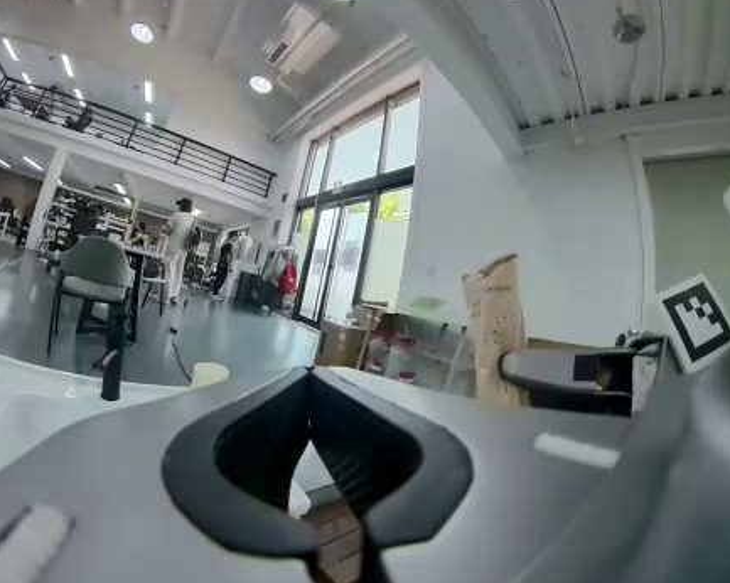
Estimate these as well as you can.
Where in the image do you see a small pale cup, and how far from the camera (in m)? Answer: <209, 373>, 0.52 m
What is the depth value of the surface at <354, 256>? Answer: 4.31 m
